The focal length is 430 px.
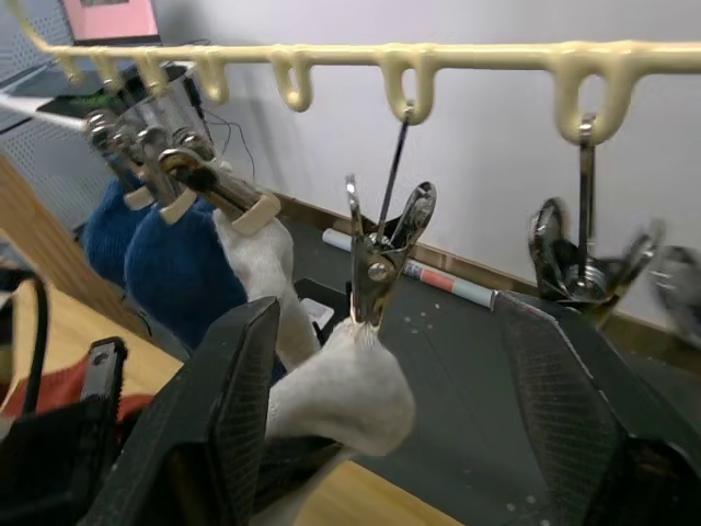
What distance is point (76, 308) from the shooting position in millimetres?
514

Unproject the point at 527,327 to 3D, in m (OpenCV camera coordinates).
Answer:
(0.036, 0.013, 0.087)

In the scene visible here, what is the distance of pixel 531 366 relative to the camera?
0.09 m

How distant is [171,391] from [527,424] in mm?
70

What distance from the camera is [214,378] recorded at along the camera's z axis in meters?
0.07

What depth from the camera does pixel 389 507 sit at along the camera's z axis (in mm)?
311

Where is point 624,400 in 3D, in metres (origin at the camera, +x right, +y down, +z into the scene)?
(0.040, 0.020, 0.061)

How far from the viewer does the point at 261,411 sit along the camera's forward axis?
0.275ft

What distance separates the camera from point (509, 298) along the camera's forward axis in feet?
0.32

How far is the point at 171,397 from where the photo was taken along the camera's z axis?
2.56 inches

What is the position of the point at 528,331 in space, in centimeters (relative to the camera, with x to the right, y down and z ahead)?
(3.6, 1.4, 8.6)

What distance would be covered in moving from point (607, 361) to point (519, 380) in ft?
0.09

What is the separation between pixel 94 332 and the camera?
1.578 ft

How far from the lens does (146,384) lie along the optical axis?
390 millimetres
